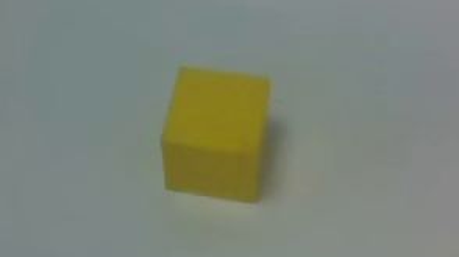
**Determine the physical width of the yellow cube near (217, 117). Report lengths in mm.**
Somewhere near 40 mm.

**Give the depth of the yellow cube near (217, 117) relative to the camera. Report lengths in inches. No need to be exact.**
Depth: 15 in.

